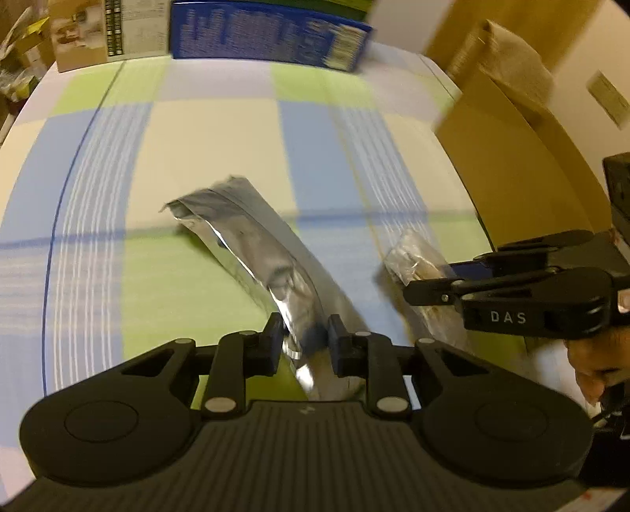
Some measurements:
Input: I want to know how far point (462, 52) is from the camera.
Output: 0.536 metres
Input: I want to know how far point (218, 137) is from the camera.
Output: 0.269 metres
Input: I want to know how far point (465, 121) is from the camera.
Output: 0.322 metres
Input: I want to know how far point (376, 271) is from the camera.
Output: 0.250 metres
